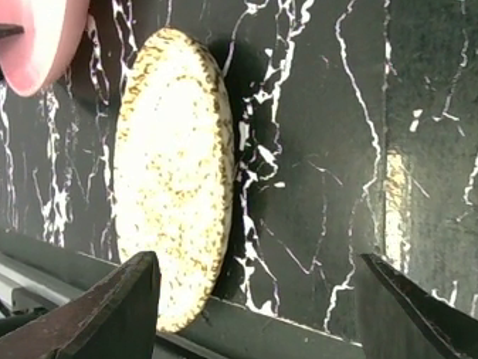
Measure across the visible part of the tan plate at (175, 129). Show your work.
Physical size ≈ 16.6 cm
Edges: (173, 30), (173, 331)
Apparent size = 331 - 30 = 301 px
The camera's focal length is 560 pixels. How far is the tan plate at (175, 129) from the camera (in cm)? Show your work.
Distance = focal length * physical size / apparent size = 560 * 16.6 / 301 = 30.9 cm
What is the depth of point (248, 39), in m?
0.269
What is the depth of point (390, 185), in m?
0.211
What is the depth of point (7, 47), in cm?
48.1
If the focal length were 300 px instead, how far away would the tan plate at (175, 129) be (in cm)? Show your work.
Distance = focal length * physical size / apparent size = 300 * 16.6 / 301 = 16.5 cm
